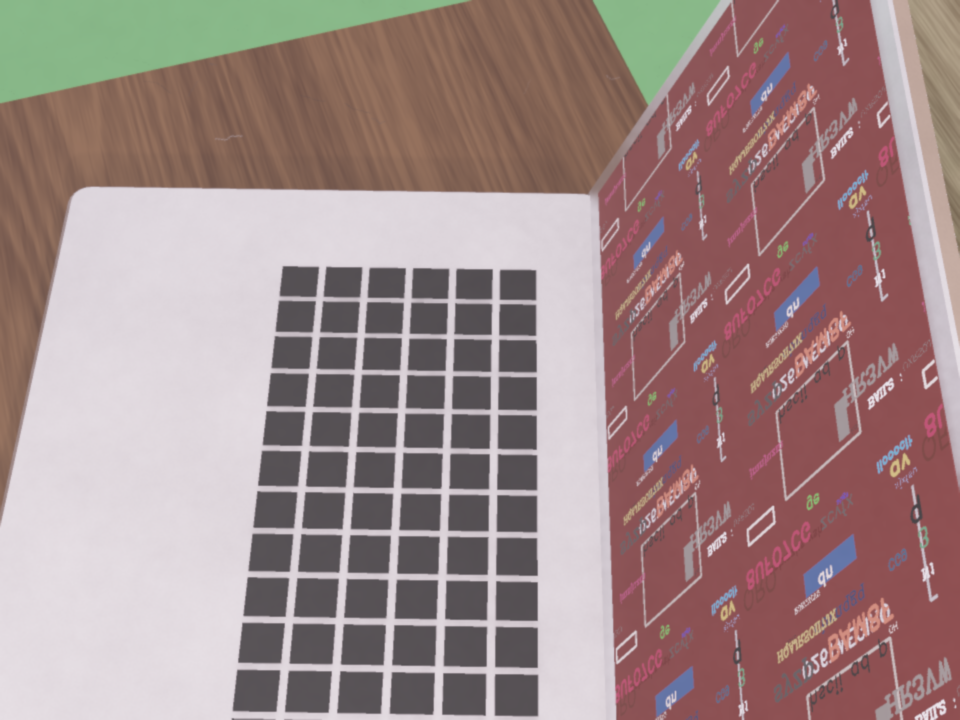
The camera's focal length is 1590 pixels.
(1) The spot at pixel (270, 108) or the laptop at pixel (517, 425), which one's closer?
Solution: Going with the laptop at pixel (517, 425).
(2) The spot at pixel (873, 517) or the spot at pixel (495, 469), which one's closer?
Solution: Going with the spot at pixel (873, 517).
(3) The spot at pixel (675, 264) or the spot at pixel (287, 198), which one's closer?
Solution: Going with the spot at pixel (675, 264).
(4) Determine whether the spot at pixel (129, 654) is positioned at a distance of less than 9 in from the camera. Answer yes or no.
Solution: no
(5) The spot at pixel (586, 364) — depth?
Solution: Roughly 26.3 in from the viewpoint.
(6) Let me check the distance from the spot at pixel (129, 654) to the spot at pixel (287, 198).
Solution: Estimated: 9.0 in.
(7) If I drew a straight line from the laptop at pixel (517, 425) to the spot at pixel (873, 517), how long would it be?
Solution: I get 9.0 in.
